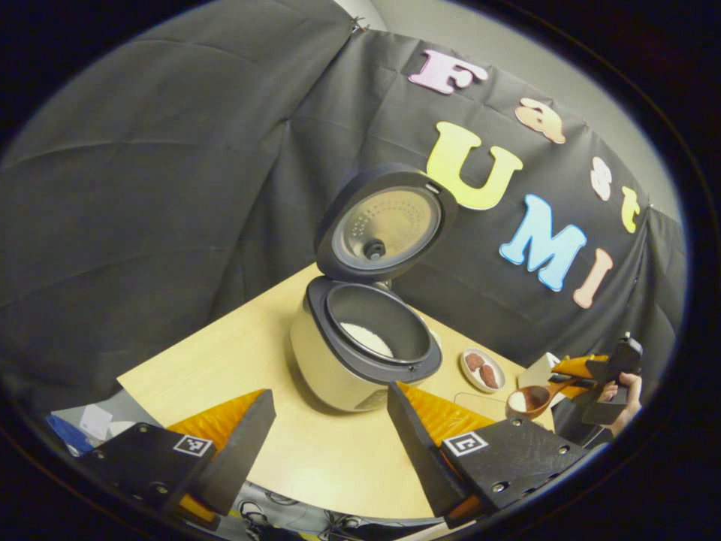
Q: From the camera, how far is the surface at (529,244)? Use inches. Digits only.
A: 31.8
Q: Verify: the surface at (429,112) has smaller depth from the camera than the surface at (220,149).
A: no
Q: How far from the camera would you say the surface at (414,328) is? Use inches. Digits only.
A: 18.7
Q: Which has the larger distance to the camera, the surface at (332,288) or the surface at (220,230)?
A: surface at (220,230)
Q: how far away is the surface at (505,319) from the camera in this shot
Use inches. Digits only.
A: 36.5
